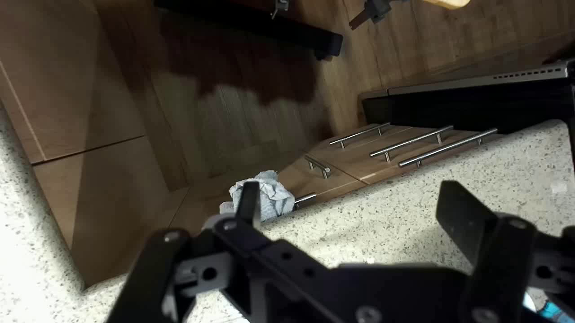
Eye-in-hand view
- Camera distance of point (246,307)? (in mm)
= 105
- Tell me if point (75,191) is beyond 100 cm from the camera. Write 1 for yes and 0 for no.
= 0
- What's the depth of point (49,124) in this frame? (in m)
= 0.560
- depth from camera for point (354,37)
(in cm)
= 135.9
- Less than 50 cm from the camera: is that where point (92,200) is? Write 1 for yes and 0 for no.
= 0
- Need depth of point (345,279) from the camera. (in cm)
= 8.1
